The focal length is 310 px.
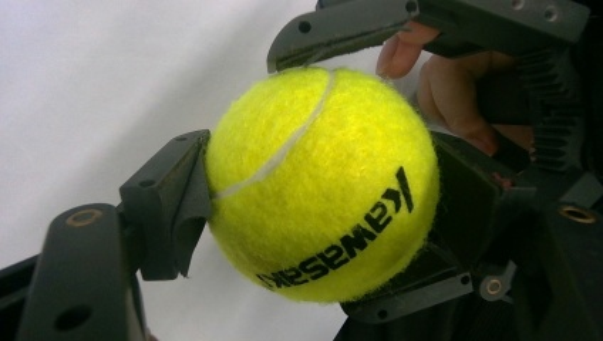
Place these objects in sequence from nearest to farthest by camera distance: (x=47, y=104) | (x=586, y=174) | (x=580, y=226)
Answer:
(x=580, y=226) < (x=586, y=174) < (x=47, y=104)

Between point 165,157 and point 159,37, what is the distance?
0.102m

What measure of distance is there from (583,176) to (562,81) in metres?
0.033

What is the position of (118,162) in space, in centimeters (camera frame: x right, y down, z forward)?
(-8.8, -0.4, 14.7)

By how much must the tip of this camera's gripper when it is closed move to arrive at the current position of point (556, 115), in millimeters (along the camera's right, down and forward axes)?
(87, -15, 3)

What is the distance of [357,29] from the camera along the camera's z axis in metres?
0.082

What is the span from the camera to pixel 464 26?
0.106 meters

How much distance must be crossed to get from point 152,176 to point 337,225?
42mm

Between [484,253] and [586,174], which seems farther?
[586,174]

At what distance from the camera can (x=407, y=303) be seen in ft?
0.283

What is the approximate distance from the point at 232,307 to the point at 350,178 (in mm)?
140

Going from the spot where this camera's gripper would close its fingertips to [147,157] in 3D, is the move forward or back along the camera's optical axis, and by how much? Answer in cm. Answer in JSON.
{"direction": "forward", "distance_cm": 4.3}

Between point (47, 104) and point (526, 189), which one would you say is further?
point (47, 104)

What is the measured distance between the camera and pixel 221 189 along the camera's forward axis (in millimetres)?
71

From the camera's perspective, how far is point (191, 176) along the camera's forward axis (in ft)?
0.261

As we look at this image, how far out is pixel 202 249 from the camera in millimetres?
163

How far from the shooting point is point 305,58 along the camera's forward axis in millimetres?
91

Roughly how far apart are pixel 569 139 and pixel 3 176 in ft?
0.734

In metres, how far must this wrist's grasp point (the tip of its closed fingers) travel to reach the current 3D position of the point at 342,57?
0.101

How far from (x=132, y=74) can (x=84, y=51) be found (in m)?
0.022

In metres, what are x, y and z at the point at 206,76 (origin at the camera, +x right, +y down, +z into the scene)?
(-0.049, -0.049, 0.159)

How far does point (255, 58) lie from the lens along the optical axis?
16.7 centimetres

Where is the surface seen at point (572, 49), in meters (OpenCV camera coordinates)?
(0.091, -0.041, 0.103)

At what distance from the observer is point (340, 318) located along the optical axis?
0.193 meters

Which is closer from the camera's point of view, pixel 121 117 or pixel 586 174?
pixel 586 174

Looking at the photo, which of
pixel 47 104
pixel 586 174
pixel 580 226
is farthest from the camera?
pixel 47 104

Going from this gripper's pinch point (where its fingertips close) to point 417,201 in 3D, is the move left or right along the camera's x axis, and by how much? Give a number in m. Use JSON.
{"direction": "right", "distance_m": 0.021}
